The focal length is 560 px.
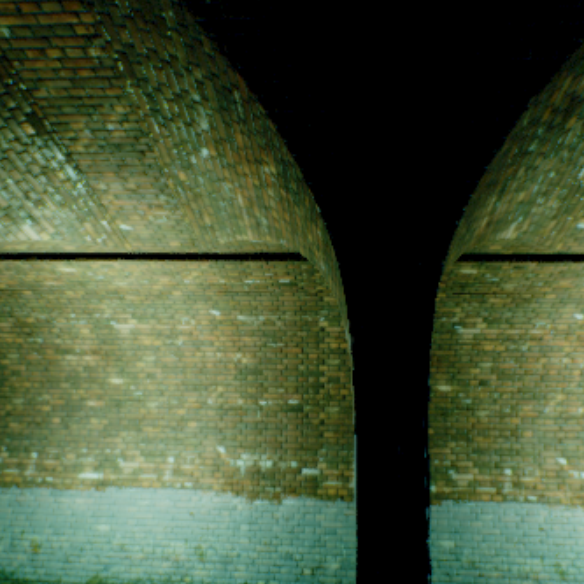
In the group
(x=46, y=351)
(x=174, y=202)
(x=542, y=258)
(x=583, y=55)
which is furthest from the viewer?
(x=46, y=351)

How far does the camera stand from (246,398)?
27.9ft

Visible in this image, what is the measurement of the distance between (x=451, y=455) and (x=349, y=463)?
150cm

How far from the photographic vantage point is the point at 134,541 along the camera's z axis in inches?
313

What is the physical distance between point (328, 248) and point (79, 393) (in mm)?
6184

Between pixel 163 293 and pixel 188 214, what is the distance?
2.02 metres

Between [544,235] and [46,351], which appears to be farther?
[46,351]

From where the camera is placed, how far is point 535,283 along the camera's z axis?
6.94m

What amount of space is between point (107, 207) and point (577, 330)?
630cm

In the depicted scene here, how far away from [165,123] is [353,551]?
20.0 ft

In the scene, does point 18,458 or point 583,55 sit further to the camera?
point 18,458

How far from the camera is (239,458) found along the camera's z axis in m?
8.33

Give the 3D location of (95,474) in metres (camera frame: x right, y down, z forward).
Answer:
(-3.02, 2.83, 8.43)

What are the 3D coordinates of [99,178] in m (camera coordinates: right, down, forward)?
(-1.93, -1.11, 5.74)

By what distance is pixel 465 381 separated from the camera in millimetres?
8144

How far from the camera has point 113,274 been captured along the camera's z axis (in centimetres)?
731

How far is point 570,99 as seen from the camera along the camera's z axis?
4119 mm

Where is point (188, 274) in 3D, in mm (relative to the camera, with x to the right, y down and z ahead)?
(-1320, -194, 7201)

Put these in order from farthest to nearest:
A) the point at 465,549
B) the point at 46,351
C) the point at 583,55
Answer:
the point at 46,351 → the point at 465,549 → the point at 583,55

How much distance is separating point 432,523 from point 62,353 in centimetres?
610

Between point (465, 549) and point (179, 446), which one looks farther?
point (179, 446)

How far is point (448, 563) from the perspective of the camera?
24.5 ft

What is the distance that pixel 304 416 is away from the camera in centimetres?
840
